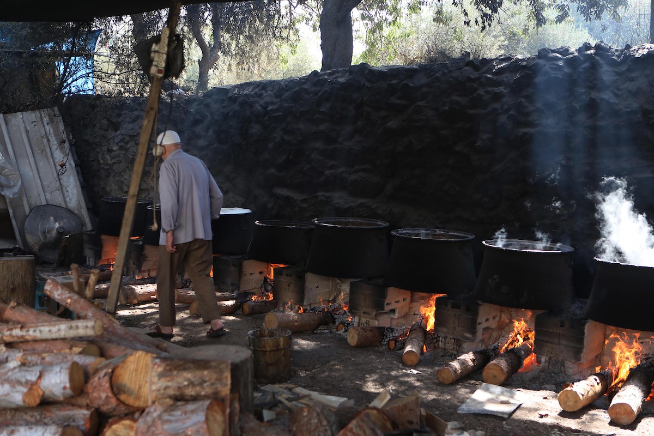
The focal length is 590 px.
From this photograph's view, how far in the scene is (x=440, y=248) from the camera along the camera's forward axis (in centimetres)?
518

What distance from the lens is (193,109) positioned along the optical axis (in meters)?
9.20

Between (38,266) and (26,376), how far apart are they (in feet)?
21.8

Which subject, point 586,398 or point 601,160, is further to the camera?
point 601,160

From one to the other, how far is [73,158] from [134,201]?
7084mm

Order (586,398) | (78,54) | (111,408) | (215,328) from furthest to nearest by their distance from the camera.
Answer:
(78,54)
(215,328)
(586,398)
(111,408)

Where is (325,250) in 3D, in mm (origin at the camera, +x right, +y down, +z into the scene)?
(-19, 319, 5789)

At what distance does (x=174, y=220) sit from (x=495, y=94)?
3336 millimetres

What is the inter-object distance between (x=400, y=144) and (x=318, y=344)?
2412mm

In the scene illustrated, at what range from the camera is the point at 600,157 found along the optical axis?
521cm

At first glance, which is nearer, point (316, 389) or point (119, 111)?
point (316, 389)

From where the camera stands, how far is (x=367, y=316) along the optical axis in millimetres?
5648

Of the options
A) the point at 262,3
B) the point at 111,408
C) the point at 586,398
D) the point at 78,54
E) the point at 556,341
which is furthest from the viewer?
the point at 262,3

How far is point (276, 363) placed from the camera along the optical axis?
14.0 ft

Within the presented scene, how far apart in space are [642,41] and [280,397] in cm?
1061

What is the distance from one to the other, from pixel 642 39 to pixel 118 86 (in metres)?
9.97

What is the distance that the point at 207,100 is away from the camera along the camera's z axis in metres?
9.05

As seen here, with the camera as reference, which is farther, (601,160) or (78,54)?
(78,54)

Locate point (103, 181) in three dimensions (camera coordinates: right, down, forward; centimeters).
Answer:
(-383, -62, 1010)

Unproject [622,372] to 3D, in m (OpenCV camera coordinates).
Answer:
(2.20, 1.15, 4.39)

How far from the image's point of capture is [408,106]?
6.49 metres

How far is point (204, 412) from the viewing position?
241cm

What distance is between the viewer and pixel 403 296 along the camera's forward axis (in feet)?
18.7
